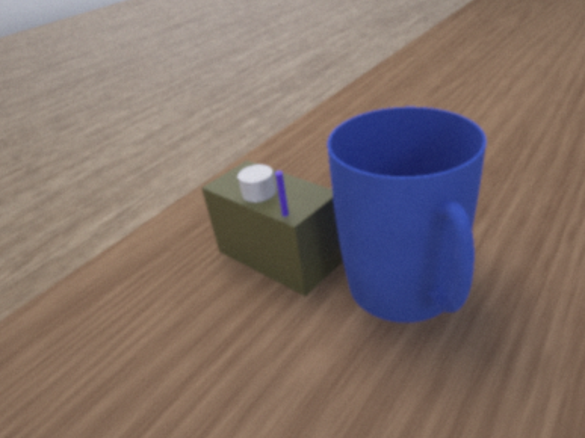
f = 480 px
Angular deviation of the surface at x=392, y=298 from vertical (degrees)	6
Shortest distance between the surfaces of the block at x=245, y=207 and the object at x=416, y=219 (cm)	0.7
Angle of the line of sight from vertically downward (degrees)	55
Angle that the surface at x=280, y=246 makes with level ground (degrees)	90
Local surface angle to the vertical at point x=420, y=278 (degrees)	4
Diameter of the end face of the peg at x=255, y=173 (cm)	2.6
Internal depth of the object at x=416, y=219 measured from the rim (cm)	11.4
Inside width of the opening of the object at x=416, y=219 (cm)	9.2
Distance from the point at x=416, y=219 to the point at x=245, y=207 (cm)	13.6
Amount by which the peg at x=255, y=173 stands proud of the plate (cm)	1.7
